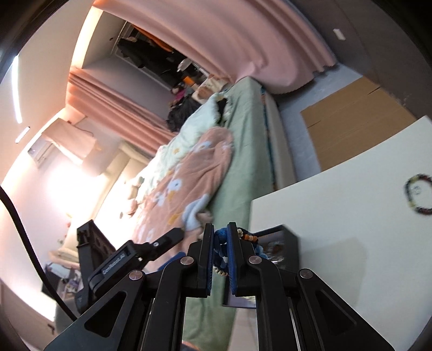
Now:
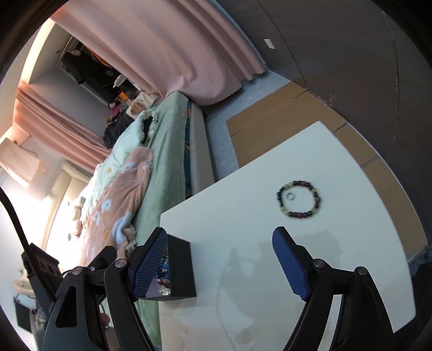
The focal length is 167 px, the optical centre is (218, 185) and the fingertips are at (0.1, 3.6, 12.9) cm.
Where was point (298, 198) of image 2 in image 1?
[423, 192]
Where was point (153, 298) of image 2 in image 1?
[236, 306]
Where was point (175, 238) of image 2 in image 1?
[288, 231]
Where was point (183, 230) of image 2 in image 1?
[290, 222]
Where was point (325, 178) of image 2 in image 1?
out of view
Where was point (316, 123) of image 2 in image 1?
[422, 118]
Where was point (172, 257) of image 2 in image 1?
[288, 255]
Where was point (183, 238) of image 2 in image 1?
[293, 232]
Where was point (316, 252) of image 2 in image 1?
out of view
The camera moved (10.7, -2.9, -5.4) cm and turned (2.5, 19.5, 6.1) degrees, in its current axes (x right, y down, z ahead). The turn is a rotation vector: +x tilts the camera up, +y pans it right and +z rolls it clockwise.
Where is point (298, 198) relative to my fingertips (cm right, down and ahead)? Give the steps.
Same point in image 1: (423, 192)
Lens distortion: too large to triangulate
Estimated depth: about 22.1 cm
Right of the camera: about 11.5 cm
Down from the camera: about 1.8 cm
Offset = (right, down, depth) - fingertips = (11.5, 1.8, 22.1) - (0.1, 3.6, 12.9) = (11.4, -1.8, 9.2) cm
Between the fingers? no
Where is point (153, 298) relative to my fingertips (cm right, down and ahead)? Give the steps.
Same point in image 1: (236, 306)
Lens distortion: too large to triangulate
Estimated depth: about 22.9 cm
Right of the camera: about -11.5 cm
Down from the camera: about 19.9 cm
Offset = (right, down, depth) - fingertips = (-11.5, 19.9, 22.9) - (0.1, 3.6, 12.9) = (-11.6, 16.3, 10.0) cm
Between the fingers? no
